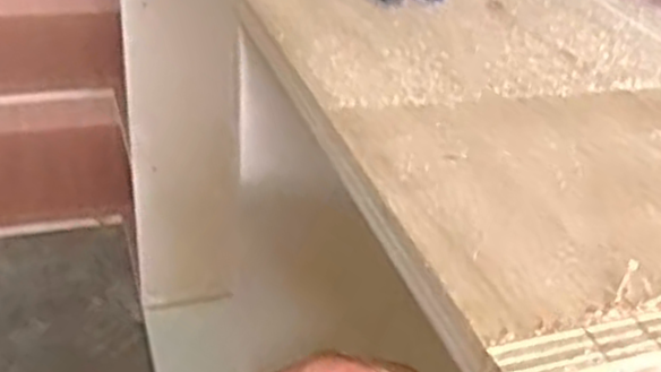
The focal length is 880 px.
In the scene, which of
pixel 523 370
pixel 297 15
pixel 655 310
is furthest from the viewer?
pixel 297 15

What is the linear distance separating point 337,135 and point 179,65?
950 millimetres

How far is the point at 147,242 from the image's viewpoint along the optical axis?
137.8cm

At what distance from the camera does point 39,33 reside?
1714 mm

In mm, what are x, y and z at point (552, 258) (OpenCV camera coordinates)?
(71, 23, 276)

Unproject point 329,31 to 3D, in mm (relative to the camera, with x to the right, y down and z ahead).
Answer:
(0, -75, 426)

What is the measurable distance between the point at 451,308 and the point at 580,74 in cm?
18.7

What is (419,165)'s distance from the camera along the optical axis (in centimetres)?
32.1

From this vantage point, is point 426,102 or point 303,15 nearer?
point 426,102

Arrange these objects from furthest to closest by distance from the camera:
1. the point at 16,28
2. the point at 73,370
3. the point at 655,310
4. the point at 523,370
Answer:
the point at 16,28 → the point at 73,370 → the point at 655,310 → the point at 523,370

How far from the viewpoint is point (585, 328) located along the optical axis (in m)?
0.247

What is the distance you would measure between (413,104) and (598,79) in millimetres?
95

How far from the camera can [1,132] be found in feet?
5.808

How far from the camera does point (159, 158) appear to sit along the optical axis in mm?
1322

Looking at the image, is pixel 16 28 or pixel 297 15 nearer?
pixel 297 15

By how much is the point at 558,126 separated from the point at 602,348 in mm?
136

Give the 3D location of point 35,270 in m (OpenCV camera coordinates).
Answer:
(-0.493, 0.142, 1.536)

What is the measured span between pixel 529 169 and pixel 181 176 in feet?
3.479

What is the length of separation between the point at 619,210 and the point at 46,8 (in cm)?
157.1

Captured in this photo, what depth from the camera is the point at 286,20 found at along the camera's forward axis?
43.3 centimetres

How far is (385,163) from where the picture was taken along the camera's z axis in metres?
0.320

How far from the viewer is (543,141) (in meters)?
0.342
